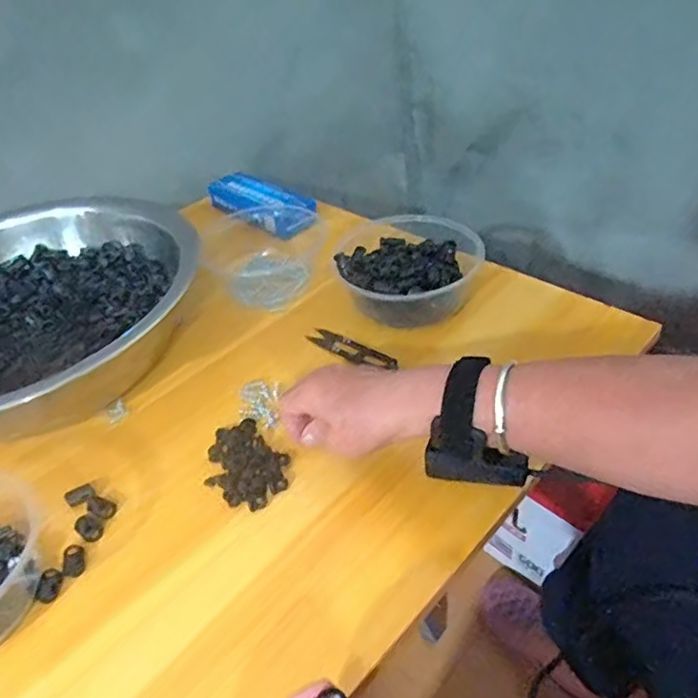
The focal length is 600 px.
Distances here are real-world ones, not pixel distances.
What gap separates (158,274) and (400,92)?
0.514 m

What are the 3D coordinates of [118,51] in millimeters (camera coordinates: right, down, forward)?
(-276, -357, 717)

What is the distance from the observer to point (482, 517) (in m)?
0.406

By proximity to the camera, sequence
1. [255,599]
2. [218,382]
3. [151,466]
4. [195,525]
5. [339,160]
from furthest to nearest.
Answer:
[339,160], [218,382], [151,466], [195,525], [255,599]

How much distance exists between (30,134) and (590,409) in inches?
26.18

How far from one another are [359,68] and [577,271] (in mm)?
488

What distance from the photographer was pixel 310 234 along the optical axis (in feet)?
2.146

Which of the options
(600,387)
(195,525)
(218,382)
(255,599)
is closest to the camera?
(600,387)

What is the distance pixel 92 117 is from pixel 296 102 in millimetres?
304

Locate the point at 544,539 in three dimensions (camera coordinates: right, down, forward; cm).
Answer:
(26.3, 25.6, 80.4)

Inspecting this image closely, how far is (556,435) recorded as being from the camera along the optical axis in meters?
0.336

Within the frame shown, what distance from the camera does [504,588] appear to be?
0.844 m

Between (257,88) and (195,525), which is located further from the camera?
(257,88)

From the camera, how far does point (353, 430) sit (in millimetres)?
403

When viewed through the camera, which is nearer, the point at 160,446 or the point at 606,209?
the point at 160,446

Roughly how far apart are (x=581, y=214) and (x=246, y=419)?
0.653 m

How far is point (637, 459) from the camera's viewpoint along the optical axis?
31.5 cm

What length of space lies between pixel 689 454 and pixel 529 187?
708mm

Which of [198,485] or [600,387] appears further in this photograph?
[198,485]

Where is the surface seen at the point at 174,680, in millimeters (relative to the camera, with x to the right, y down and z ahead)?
(-101, 192, 347)

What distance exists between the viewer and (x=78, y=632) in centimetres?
36.9

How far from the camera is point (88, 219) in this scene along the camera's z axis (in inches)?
23.78

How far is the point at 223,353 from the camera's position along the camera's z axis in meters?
0.568
